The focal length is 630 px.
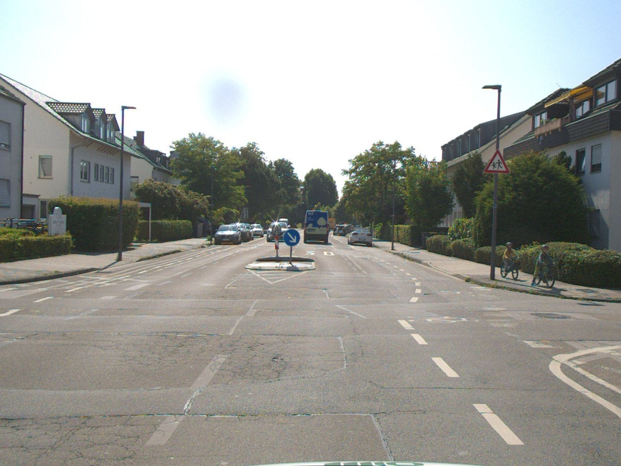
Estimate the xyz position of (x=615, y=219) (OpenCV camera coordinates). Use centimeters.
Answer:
(1322, -55, 2656)

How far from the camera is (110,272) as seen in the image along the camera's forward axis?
20536 millimetres

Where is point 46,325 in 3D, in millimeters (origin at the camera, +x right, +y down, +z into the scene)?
(-3877, 1298, 9425)

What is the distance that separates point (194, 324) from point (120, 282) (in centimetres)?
760

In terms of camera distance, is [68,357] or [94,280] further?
[94,280]

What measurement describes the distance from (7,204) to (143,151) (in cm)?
3297

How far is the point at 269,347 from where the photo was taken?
801 centimetres

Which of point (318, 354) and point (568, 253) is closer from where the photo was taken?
point (318, 354)

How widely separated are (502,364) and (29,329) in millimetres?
6519

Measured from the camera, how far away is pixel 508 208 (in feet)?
86.7

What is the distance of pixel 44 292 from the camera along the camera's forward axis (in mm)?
14073

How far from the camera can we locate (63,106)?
4535 cm

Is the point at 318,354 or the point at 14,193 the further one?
the point at 14,193

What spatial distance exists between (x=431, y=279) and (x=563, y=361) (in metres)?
11.1

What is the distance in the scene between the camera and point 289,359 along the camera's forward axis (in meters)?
7.28

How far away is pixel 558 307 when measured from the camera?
12.2 meters

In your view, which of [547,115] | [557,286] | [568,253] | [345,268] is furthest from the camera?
[547,115]

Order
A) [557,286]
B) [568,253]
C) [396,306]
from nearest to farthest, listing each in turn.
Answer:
[396,306] → [557,286] → [568,253]

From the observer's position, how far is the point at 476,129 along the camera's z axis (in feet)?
170

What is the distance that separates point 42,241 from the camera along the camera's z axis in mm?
24697

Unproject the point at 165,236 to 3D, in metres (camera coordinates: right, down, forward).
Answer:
(-10.55, 0.24, 46.41)

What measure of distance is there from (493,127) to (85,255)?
114 feet

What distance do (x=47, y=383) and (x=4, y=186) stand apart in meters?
31.4
